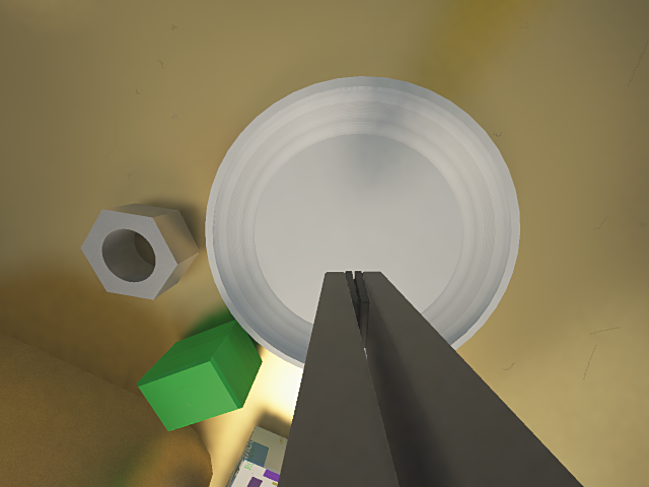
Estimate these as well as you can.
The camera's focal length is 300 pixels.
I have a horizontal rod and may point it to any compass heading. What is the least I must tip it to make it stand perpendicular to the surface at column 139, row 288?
90°.
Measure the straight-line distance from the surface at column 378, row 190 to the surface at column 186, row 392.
0.123 metres.
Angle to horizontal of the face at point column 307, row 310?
0°.
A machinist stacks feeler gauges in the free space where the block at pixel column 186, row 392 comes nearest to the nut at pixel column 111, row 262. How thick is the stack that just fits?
0.030 metres.
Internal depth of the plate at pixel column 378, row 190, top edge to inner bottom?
0.010 metres.
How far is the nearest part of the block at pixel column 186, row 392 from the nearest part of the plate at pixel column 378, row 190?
0.006 metres.
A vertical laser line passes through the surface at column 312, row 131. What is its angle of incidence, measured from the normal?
24°.
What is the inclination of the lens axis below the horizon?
74°.
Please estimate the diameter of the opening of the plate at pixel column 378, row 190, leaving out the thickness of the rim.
0.129 metres.
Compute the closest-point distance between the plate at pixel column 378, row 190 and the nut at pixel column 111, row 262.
0.010 metres.
